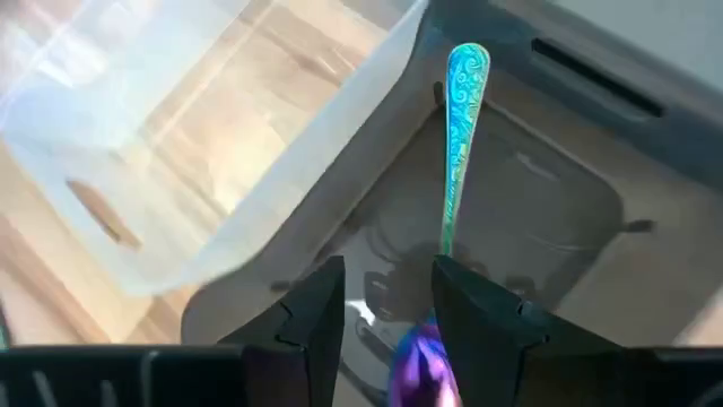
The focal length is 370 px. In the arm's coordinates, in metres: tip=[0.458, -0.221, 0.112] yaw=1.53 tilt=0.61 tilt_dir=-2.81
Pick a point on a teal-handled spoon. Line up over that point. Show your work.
Teal-handled spoon: at (459, 147)
Where the gripper would land: (424, 275)
Error right in the picture ≈ 0.022 m
Error up in the picture ≈ 0.063 m
Picture right, in the arm's axes = (cos(yaw), sin(yaw)) = (cos(1.53), sin(1.53)) = (0.041, 0.999)
Picture up, in the arm's axes = (-sin(yaw), cos(yaw)) = (-0.999, 0.041)
Move = error right × picture right + error up × picture up = 0.022 × (0.041, 0.999) + 0.063 × (-0.999, 0.041) = (-0.062, 0.025) m
New position = tip + move = (0.458, -0.221) + (-0.062, 0.025) = (0.396, -0.196) m
Distance to move = √((-0.062)² + 0.025²) = 0.067 m
Lined up before the move (within 0.02 m)? 0.067 ≥ 0.02, so no
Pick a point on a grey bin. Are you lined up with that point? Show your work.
Grey bin: at (542, 215)
Where the gripper would land: (424, 275)
Error right in the picture ≈ 0.067 m
Error up in the picture ≈ 0.034 m
Picture right, in the arm's axes = (cos(yaw), sin(yaw)) = (cos(1.53), sin(1.53)) = (0.041, 0.999)
Picture up, in the arm's axes = (-sin(yaw), cos(yaw)) = (-0.999, 0.041)
Move = error right × picture right + error up × picture up = 0.067 × (0.041, 0.999) + 0.034 × (-0.999, 0.041) = (-0.031, 0.068) m
New position = tip + move = (0.458, -0.221) + (-0.031, 0.068) = (0.427, -0.153) m
Distance to move = √((-0.031)² + 0.068²) = 0.075 m
Lined up (within 0.02 m)? 0.075 ≥ 0.02, so no
